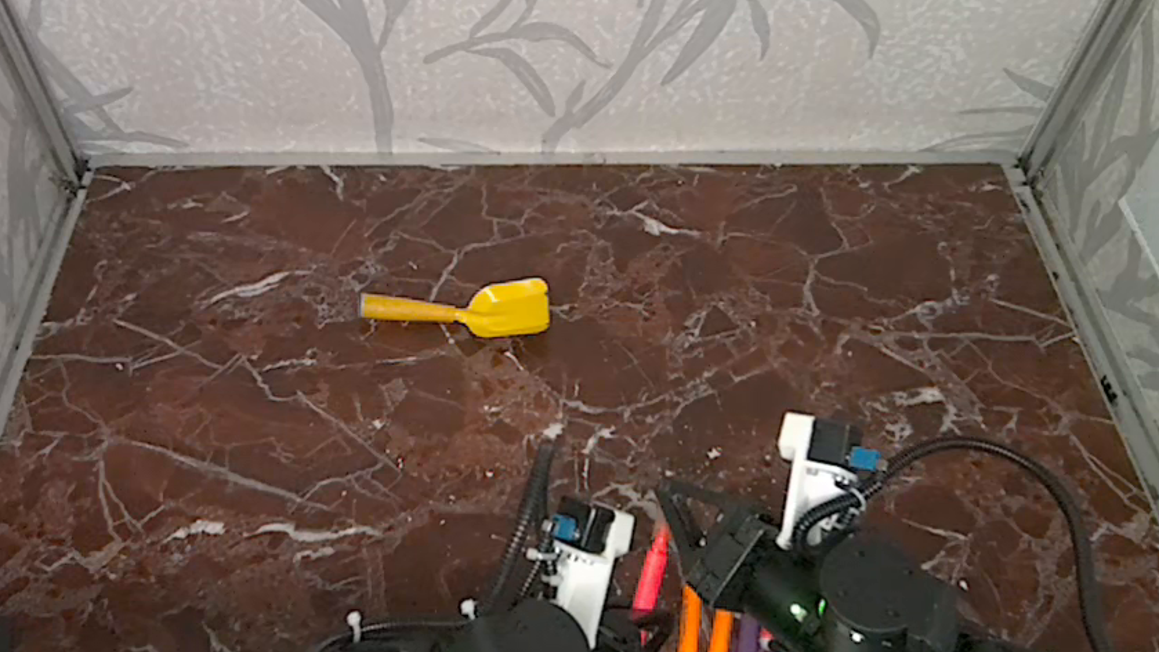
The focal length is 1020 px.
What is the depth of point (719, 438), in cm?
100.7
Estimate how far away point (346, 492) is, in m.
0.961
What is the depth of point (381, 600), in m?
0.897
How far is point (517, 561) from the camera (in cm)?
56.9
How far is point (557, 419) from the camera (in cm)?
101.7
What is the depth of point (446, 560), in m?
0.921
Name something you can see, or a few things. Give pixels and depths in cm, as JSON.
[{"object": "yellow toy shovel", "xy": [509, 307], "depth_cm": 109.9}]
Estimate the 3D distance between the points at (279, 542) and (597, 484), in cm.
30.0
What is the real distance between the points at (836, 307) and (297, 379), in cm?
58.2
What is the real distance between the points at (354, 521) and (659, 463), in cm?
29.6
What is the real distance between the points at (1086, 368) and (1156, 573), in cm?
22.5
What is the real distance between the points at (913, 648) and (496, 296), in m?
0.611
